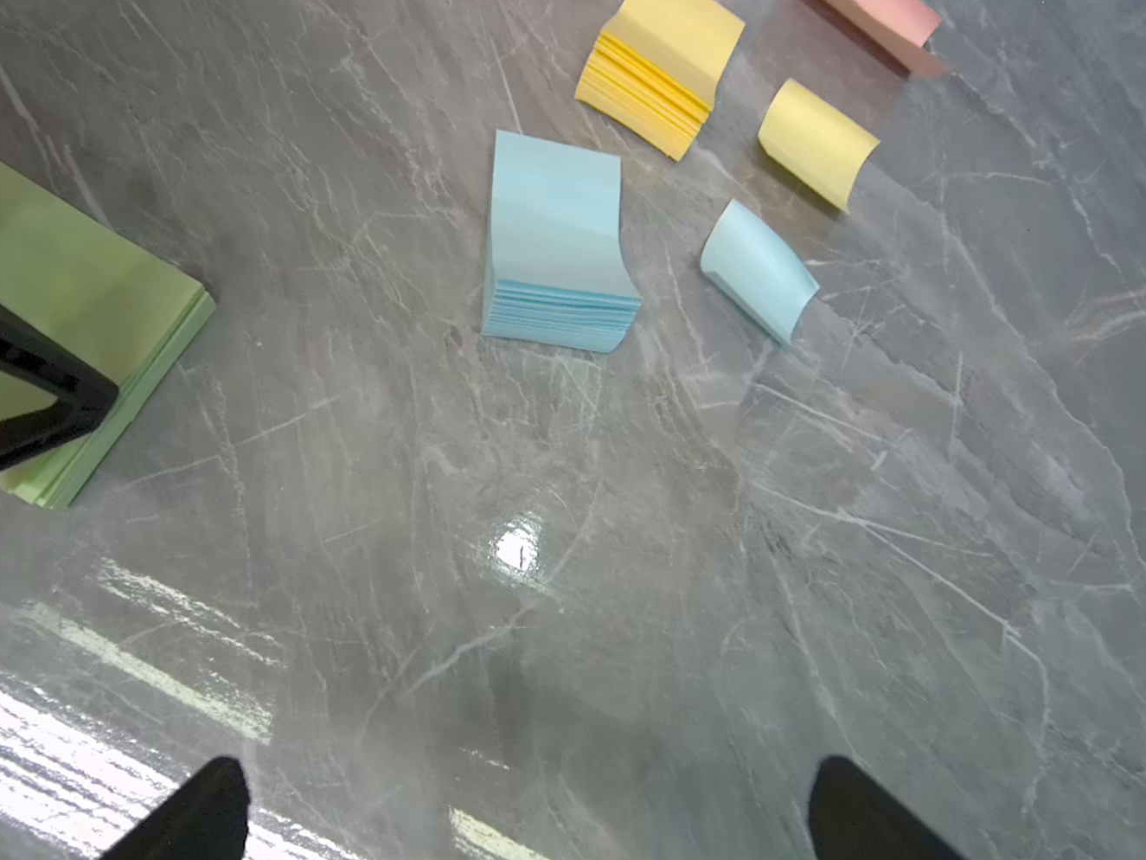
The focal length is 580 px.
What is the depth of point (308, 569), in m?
0.193
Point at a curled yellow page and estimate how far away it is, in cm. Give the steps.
Position in the image: (821, 146)
Endpoints: (768, 109), (858, 173)
Size in the image = sqrt((858 - 768)^2 + (173 - 109)^2) = 110 px
Actual size: about 5.2 cm
Depth = focal length * actual size / size in the image = 580 * 5.2 / 110 = 27.4 cm
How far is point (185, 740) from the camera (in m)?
0.178
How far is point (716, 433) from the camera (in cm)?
23.6
